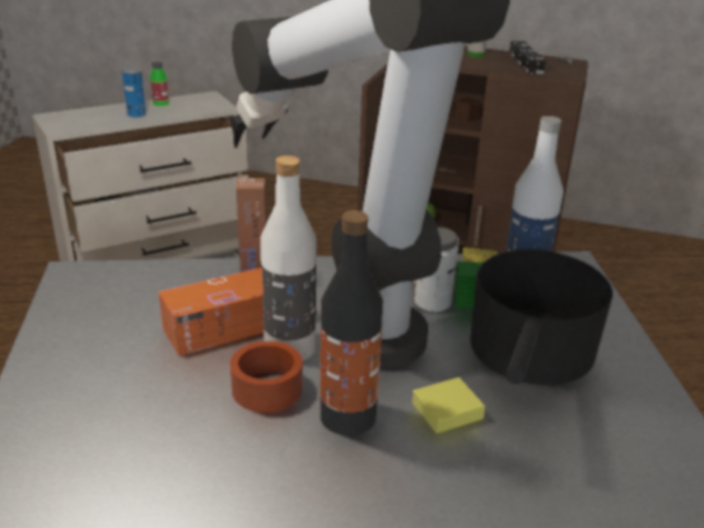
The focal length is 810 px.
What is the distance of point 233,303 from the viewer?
3.897 ft

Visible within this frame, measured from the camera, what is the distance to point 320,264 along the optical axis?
1.425m

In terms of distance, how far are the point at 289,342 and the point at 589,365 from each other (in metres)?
0.441

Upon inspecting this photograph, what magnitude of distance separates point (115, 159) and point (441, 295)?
123.1cm

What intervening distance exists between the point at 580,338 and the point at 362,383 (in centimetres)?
32.8

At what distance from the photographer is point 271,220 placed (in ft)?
3.576

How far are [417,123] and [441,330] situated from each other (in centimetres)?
40.5

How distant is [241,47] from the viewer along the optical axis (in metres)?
1.268

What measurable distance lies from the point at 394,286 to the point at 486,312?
0.457 feet

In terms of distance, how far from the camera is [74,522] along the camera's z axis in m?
0.913

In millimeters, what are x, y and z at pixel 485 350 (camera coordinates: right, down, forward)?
(196, 127, 1173)

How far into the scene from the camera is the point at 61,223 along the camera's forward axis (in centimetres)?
231.6

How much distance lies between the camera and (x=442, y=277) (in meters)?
1.264

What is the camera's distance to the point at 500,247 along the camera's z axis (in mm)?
2516

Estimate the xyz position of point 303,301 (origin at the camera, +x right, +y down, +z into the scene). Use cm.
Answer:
(-6.7, 5.3, 113.1)

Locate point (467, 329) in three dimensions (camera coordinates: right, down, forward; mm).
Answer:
(182, 103, 1264)

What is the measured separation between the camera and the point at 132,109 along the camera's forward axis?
2294mm

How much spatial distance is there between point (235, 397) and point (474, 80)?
171.3 cm
